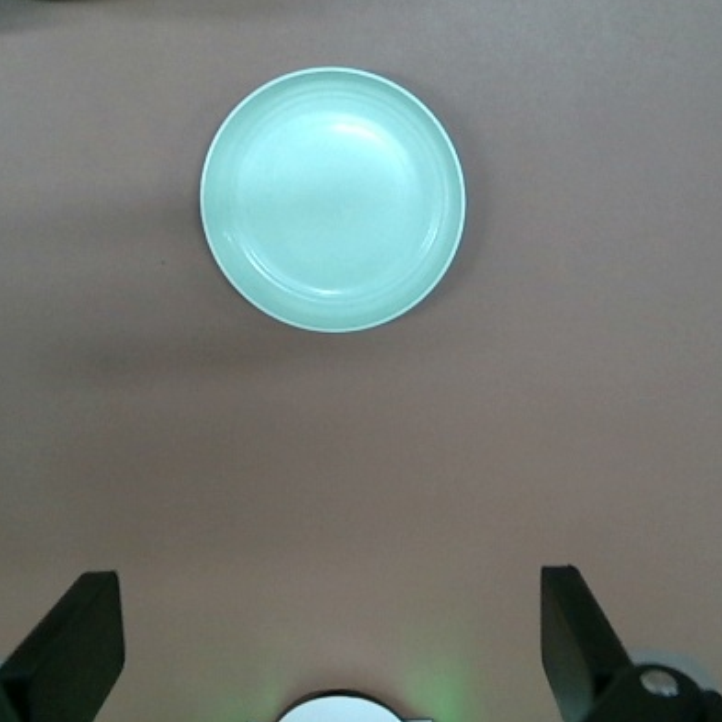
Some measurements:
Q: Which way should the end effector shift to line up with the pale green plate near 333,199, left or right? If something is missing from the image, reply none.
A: left
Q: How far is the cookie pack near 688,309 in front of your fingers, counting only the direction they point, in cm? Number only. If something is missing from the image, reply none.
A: none
